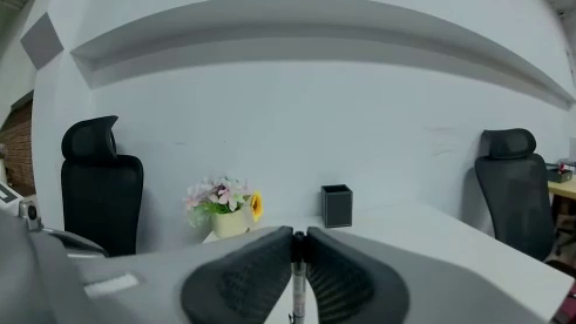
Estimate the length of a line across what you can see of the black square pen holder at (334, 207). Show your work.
Real size ≈ 9.9 cm
Edges: (320, 206), (352, 206)
Size in the image = 352 - 320 = 32 px
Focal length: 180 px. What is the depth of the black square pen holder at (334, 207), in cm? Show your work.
Distance from the camera = focal length · real size / size in the image = 180 · 9.9 / 32 = 55.7 cm
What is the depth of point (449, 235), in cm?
37.4
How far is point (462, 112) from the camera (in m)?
0.67
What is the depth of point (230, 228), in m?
0.47
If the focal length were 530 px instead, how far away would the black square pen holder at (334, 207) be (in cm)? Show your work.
Distance from the camera = focal length · real size / size in the image = 530 · 9.9 / 32 = 164.0 cm
